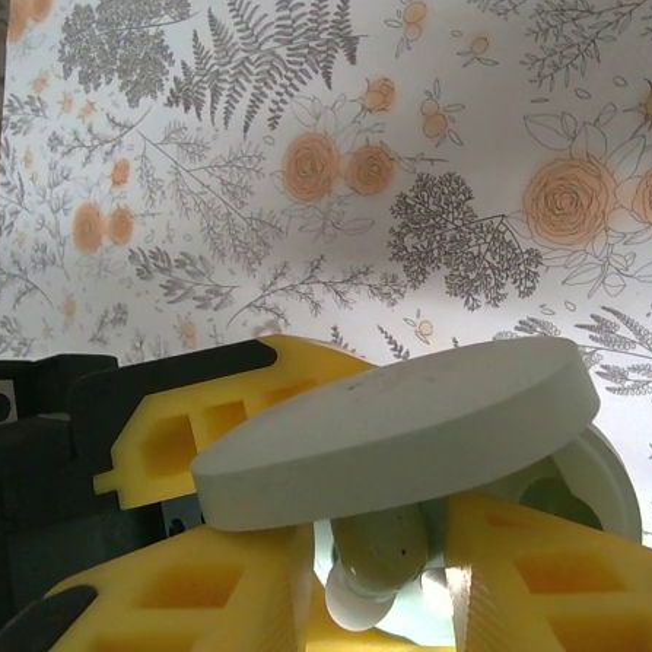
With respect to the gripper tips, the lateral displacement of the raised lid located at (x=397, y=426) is 2 mm right.
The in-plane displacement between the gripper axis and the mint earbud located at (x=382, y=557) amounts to 1 mm right and 3 mm down.
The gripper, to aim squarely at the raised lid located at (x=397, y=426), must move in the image up.
